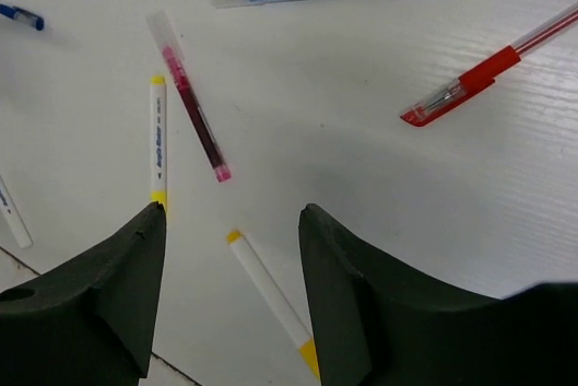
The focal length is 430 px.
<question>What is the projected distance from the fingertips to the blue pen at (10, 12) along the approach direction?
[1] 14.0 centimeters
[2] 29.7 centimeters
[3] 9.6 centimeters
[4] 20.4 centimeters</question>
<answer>2</answer>
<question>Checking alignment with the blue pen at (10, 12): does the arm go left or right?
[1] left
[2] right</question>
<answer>1</answer>
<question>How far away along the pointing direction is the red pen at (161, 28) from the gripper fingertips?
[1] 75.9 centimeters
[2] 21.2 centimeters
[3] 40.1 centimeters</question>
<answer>2</answer>
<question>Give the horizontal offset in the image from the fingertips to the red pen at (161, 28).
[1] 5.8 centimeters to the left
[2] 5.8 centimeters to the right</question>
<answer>1</answer>
